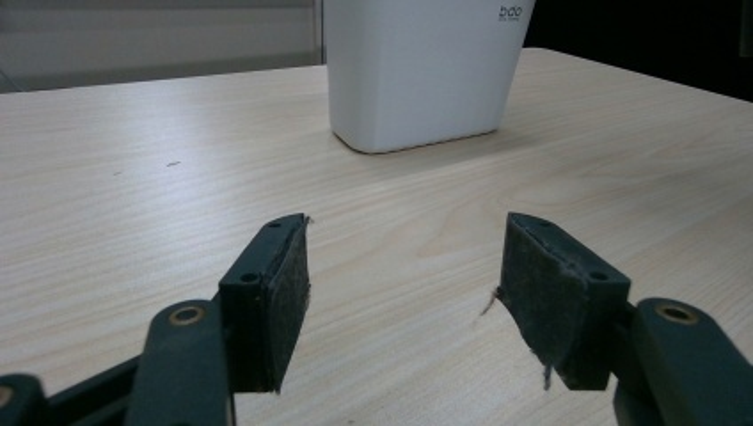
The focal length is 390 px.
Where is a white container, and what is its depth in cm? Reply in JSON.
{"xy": [421, 54], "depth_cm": 24.5}
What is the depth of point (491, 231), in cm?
21.2
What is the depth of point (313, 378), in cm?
13.4
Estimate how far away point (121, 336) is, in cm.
14.3
